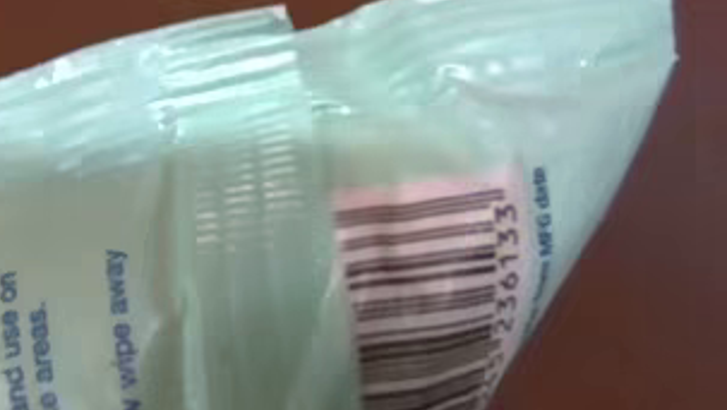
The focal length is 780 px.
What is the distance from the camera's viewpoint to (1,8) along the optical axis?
81 millimetres

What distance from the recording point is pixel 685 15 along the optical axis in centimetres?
9.8

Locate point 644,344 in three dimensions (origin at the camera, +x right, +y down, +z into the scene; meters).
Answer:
(0.040, 0.020, 0.120)

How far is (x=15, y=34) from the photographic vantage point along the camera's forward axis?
0.269 ft

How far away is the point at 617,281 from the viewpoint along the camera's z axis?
4.47 inches

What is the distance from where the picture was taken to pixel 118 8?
0.274 feet

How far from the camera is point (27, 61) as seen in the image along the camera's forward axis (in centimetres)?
8.4

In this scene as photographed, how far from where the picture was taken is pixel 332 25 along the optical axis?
0.277 ft

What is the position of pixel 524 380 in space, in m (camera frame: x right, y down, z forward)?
(0.023, 0.026, 0.119)

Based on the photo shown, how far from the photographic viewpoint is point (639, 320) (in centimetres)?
11.7

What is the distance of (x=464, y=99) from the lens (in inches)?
3.26
